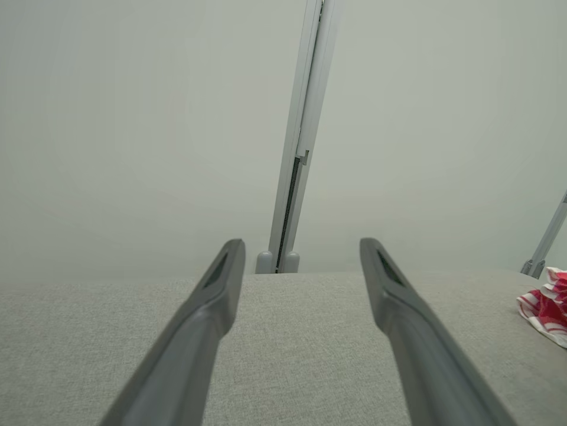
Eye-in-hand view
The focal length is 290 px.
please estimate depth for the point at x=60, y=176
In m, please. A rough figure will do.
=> About 0.57 meters
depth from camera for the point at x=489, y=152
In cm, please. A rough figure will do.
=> About 80 centimeters
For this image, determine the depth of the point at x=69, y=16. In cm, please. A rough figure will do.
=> About 48 centimeters
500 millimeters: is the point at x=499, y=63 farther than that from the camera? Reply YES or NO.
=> YES
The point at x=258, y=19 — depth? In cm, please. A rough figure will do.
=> About 55 centimeters
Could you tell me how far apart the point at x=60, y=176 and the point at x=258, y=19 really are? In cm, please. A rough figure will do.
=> About 47 centimeters
